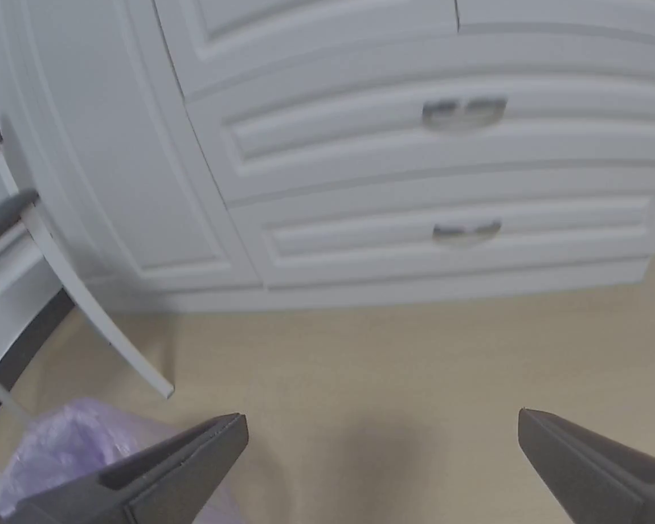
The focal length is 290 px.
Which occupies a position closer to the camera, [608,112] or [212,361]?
[608,112]

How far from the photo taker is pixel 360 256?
1.673 ft

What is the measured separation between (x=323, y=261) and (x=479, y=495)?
43.2 centimetres

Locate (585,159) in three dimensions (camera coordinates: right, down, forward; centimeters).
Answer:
(36.1, -15.2, 31.1)

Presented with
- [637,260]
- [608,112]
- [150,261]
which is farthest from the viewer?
[150,261]

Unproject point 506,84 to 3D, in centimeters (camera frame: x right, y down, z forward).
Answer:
(21.6, -22.7, 29.3)

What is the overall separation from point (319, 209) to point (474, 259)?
27.3cm

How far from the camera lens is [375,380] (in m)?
0.451

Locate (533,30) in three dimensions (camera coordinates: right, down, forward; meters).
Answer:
(0.235, -0.285, 0.244)

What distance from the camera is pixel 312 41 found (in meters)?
0.326

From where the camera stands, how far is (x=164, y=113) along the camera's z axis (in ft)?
1.398

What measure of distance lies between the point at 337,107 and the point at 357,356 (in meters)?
0.396

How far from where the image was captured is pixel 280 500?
0.336 metres

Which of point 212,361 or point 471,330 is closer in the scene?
point 471,330

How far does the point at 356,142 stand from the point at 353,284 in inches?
10.55

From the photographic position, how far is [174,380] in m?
0.573

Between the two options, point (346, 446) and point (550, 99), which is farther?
point (346, 446)

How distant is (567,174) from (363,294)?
41.3cm

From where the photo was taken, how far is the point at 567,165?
325 mm

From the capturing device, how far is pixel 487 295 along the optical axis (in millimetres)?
508

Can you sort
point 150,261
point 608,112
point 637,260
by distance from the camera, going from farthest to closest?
point 150,261 → point 637,260 → point 608,112

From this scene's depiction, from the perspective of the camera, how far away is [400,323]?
0.530m

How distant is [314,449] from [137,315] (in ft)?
2.332
